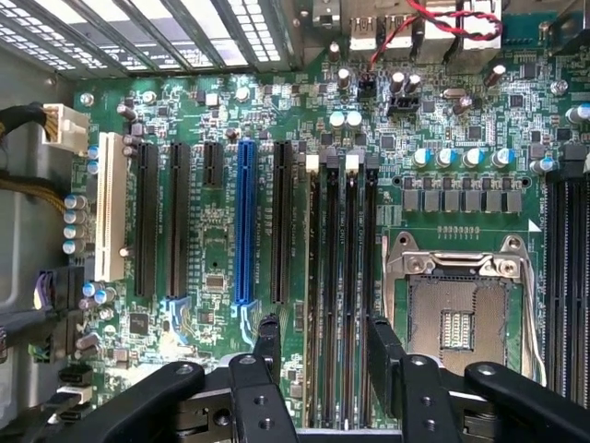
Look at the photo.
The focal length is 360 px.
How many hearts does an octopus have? Three
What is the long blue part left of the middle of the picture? An expansion card slot
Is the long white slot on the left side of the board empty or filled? Empty
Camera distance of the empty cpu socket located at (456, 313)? The camera is separated from the empty cpu socket located at (456, 313) by 0.19 m.
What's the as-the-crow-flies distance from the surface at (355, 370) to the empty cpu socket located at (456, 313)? The Euclidean distance from the surface at (355, 370) to the empty cpu socket located at (456, 313) measures 0.06 m.
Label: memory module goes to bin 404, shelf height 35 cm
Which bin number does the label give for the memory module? The label says the memory module goes to bin 404.
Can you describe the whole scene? The inside of a metal computer case is seen from above, with a green circuit board full of slots, chips and small components. Some cables come in at the left, and a red twisted wire runs across the top. Black gripper parts reach in from the bottom edge.
